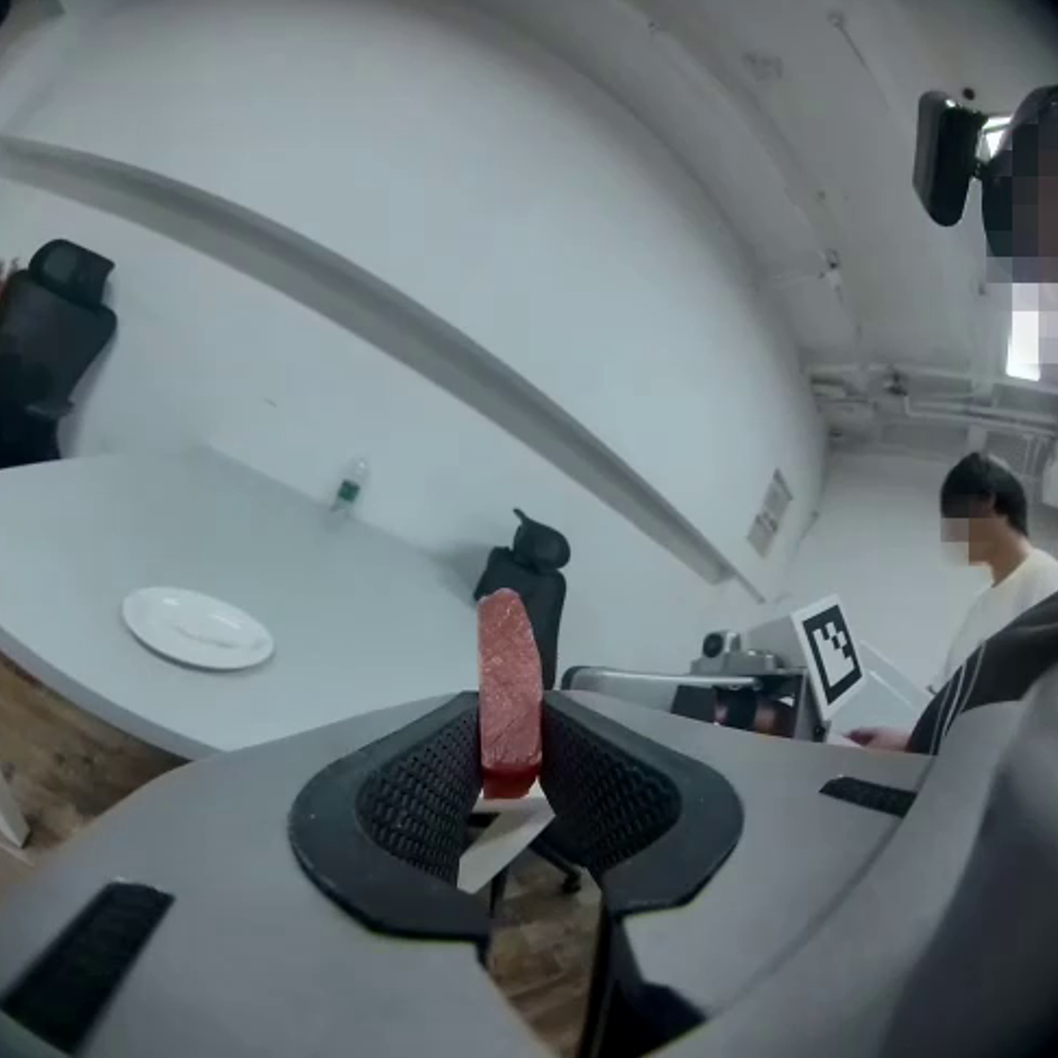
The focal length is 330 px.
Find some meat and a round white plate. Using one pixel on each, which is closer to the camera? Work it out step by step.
Meat: at (510, 669), depth ≈ 10.3 cm
Round white plate: at (205, 641), depth ≈ 28.5 cm
Compare the depths: 10.3 < 28.5
Closer: meat
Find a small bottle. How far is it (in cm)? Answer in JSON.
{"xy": [347, 499], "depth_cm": 105.8}
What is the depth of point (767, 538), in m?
1.994
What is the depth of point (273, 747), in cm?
6.3
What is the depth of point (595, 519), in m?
1.548
